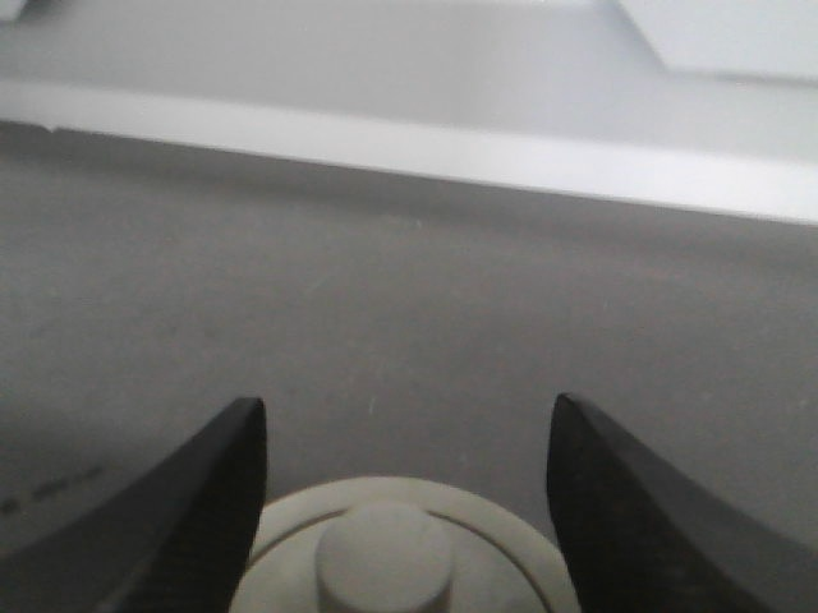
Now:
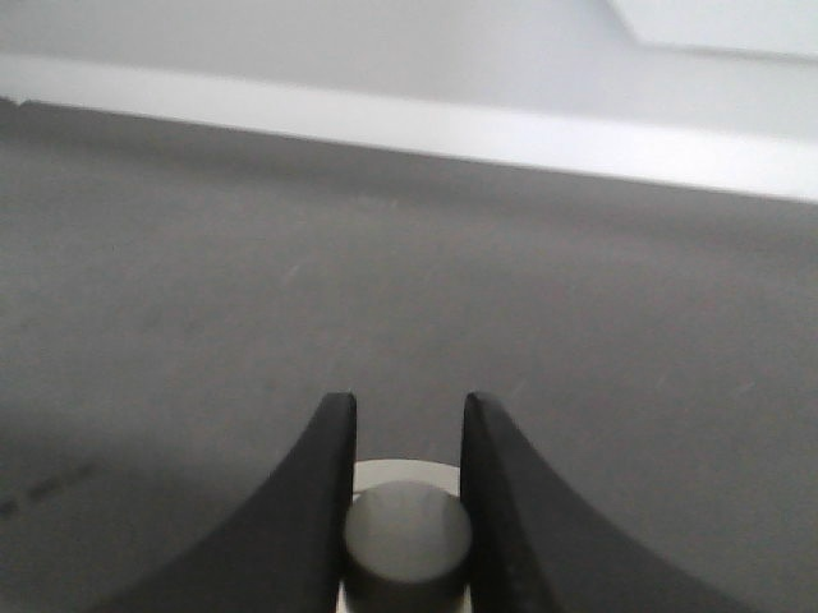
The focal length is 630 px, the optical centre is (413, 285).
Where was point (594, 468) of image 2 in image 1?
hidden
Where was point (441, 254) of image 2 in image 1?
[467, 271]
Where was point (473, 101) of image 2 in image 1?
[497, 126]
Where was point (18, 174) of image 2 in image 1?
[43, 192]
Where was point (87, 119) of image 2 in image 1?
[113, 145]
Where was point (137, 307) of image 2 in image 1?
[156, 314]
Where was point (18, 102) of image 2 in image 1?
[50, 129]
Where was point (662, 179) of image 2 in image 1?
[691, 205]
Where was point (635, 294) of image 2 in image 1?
[672, 312]
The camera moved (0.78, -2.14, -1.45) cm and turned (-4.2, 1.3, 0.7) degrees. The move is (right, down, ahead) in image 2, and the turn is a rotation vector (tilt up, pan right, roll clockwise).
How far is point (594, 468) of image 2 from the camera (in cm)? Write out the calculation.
In image 1: hidden, so can't triangulate
Depth by eye ≈ 29.2 cm
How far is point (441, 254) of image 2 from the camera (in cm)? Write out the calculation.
In image 1: (467, 271)
Lens distortion: small
Without the rotation = (467, 271) rotated by (4.2, -1.3, -0.7) degrees = (452, 224)
Disparity in y = 224 − 254 = -30 px
Pixels from centre = 224 − 285 = -61 px
Depth = (focal length × move down − pixels from centre × move ahead) ÷ disparity = (630 × (-2.14) − (-61) × (-1.45)) ÷ (-30) = (-1348.2 − 88.45) ÷ (-30) = -1436.65 ÷ (-30) = 47.9 cm
